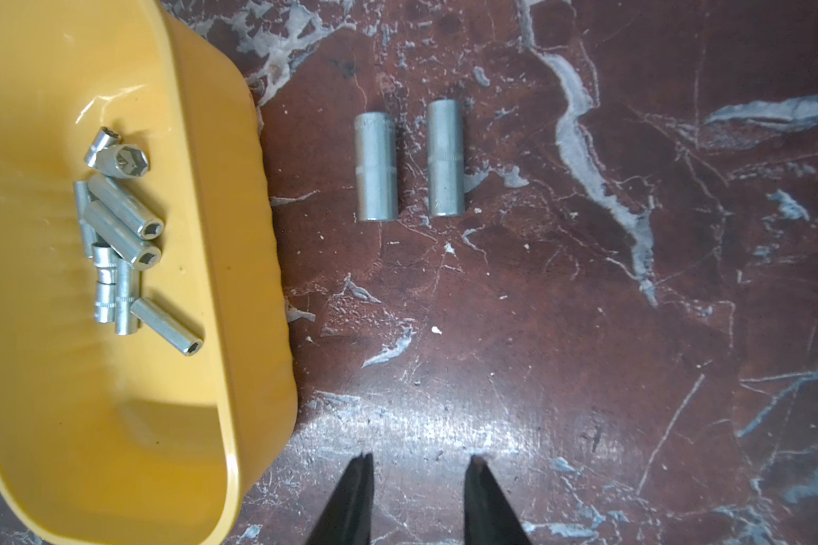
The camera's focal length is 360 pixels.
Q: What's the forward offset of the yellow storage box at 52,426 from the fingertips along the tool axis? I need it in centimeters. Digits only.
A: 8.5
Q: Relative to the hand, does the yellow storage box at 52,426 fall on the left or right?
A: left
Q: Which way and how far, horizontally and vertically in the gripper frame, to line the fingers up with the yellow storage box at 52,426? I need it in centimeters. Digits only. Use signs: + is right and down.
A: (-21.5, 8.2)
